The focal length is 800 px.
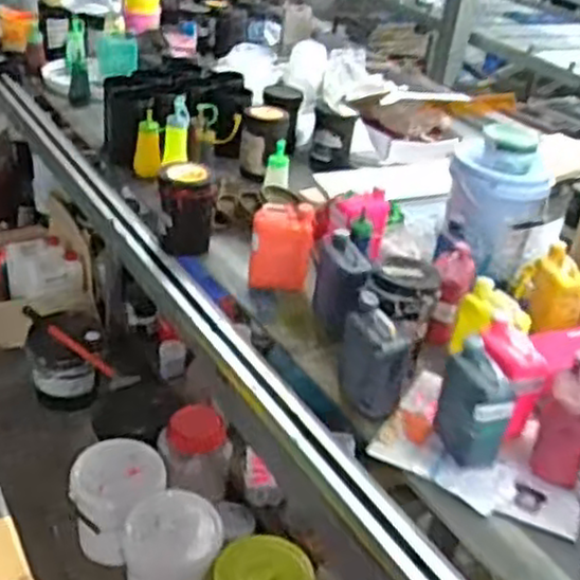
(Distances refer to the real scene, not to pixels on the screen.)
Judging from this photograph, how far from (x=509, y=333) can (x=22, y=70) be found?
163.9 cm

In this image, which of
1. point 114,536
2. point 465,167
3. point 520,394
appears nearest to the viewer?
point 520,394

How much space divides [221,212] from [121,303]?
0.827m

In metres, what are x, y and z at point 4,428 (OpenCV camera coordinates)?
(-0.802, 0.388, 2.251)

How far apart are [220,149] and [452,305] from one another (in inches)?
29.63

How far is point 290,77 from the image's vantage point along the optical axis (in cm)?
218.5

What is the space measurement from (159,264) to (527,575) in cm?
79.5

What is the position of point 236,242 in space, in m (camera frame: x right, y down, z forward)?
(-0.108, -0.095, 1.607)

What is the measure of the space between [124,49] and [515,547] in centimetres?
157.9

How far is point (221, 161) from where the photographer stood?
1.775 metres

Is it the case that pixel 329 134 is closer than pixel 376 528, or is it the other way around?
pixel 376 528

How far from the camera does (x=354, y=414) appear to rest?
119.9 centimetres

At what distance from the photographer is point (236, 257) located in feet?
5.105

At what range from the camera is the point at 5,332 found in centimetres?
234.3

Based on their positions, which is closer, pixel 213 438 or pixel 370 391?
pixel 370 391

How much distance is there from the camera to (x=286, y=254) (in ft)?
4.578

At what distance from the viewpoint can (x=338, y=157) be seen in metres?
1.941

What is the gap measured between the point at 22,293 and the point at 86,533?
0.932 m

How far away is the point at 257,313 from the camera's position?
1.419 metres

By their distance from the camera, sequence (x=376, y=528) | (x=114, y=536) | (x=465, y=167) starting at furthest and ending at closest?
(x=114, y=536) → (x=465, y=167) → (x=376, y=528)

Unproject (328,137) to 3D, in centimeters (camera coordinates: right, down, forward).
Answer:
(9.1, -35.8, 186.4)

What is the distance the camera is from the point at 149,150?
172.5cm
